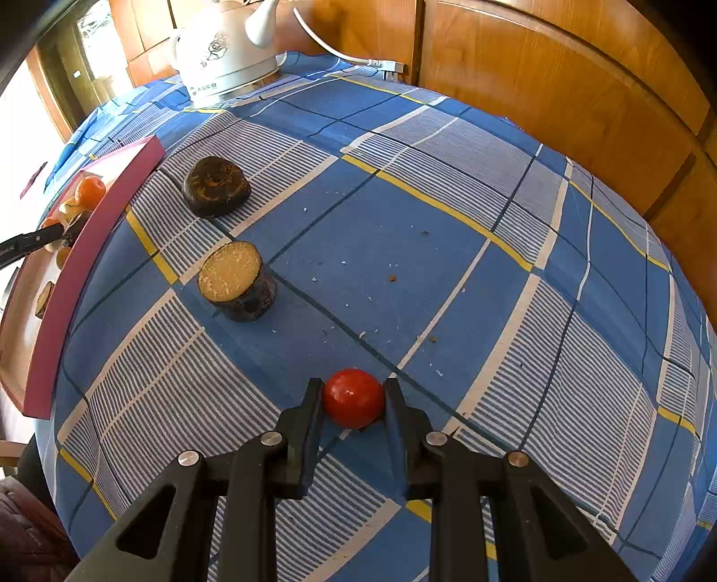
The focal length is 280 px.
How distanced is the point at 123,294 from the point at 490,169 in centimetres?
30.4

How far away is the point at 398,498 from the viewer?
0.342ft

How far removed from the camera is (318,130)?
0.21m

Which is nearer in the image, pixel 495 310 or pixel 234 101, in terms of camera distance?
pixel 495 310

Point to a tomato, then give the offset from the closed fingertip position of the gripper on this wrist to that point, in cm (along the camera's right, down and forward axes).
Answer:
[353,398], offset (-0.1, -0.2, -2.3)

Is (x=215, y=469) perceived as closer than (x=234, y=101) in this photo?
Yes

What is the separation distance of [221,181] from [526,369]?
22.0cm

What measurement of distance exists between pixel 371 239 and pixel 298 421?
11.5 cm

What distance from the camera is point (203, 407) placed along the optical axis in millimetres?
120

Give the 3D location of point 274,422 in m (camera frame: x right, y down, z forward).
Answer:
(-0.037, 0.052, 0.120)

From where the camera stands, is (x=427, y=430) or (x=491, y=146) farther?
(x=491, y=146)

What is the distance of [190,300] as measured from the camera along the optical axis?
145 mm

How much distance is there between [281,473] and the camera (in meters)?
0.07

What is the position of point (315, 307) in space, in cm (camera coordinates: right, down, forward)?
(-2.0, -0.3, 14.4)

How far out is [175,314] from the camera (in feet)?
0.46

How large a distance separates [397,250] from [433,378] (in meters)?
0.08

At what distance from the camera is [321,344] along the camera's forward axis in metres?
0.14

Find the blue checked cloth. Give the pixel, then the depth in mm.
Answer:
[448,268], 153 mm

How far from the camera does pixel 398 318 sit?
14.1 cm
